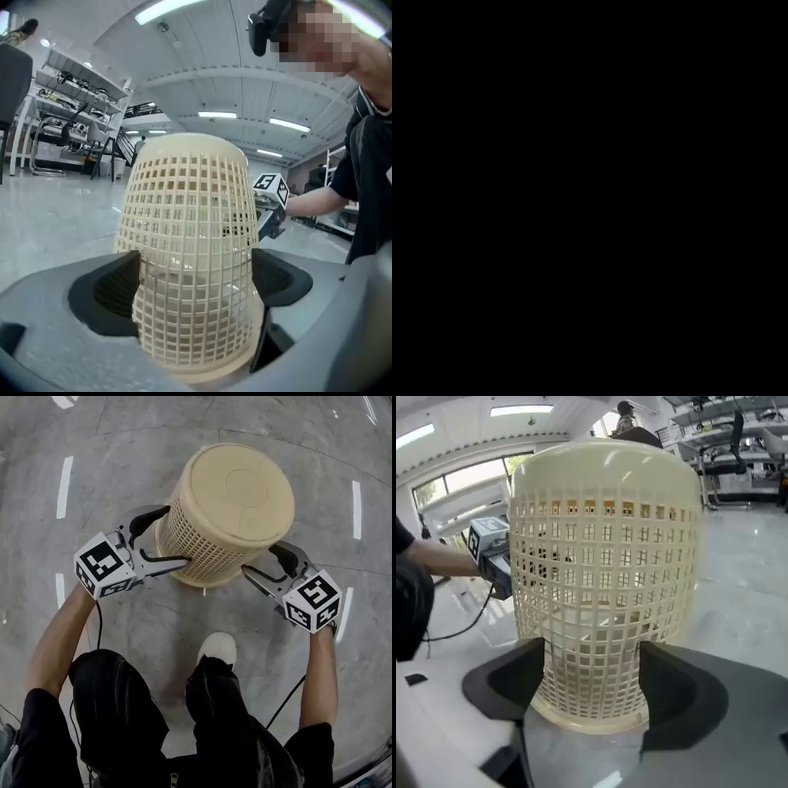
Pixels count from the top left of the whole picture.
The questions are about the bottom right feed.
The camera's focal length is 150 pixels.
What's the difference between how far the spot at (519, 457) is and how far the spot at (482, 496) is from the camera?
Answer: 1.948 meters
Range to the spot at (480, 512)?
Answer: 0.920 meters
Is the spot at (505, 482) less than 0.6 meters away from where the picture was taken? Write 1 for yes and 0 for no.
Answer: 0
How far would I have to move to get from the spot at (495, 536) to the spot at (505, 482) in a straight line?
Answer: 1.205 meters
How distant is the spot at (503, 544) from the spot at (480, 512)?
Answer: 1.155 meters
